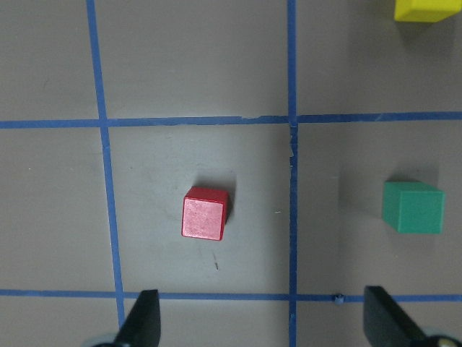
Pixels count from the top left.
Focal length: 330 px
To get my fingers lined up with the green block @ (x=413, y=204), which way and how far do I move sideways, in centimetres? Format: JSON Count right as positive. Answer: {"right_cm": 18.7}
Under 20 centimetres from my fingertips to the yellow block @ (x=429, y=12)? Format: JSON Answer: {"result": false}
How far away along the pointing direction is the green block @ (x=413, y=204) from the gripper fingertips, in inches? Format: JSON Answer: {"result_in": 8.5}
